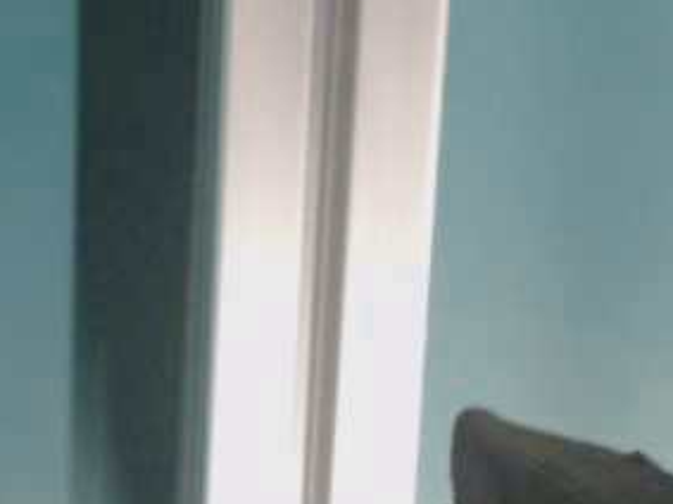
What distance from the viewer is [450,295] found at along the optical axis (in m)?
0.281

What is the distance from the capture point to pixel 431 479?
0.940 feet

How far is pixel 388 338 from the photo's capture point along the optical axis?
22.5 cm

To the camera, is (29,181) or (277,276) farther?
(29,181)

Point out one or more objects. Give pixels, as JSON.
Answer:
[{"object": "rail", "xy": [317, 284]}]

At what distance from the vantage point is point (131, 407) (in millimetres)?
279

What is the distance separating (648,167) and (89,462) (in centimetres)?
11.6

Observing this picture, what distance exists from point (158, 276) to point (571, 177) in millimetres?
77

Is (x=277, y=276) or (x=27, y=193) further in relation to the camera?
(x=27, y=193)

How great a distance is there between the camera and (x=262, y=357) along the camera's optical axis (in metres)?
0.223

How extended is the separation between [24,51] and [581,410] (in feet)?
0.399

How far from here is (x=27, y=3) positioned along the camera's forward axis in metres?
0.266

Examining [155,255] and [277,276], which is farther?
[155,255]

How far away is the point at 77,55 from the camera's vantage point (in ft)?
0.880

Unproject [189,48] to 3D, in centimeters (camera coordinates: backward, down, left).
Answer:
(-27.0, -3.6, 2.6)

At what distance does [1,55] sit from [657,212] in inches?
4.79

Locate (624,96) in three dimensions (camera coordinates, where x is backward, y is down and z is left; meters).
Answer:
(-0.279, -0.028, -0.051)

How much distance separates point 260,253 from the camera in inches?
8.71
